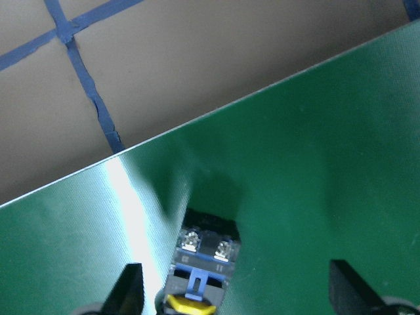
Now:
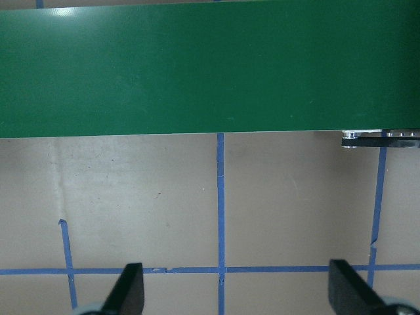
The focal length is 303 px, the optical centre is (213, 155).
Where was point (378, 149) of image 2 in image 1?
out of view
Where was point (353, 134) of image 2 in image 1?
out of view
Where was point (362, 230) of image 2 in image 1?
out of view
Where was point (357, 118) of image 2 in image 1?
out of view
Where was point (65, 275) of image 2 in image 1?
out of view
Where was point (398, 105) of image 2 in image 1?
out of view
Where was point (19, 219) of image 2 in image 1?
out of view
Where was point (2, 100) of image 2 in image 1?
out of view
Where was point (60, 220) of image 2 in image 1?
out of view
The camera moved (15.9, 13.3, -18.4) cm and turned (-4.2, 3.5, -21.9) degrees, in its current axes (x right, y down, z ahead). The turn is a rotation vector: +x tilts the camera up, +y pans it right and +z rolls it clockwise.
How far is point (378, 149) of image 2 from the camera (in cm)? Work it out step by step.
Match in image 1: out of view, so can't triangulate
Depth ≈ 44.4 cm
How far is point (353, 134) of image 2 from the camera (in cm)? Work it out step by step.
Match in image 1: out of view, so can't triangulate
Depth ≈ 39.6 cm
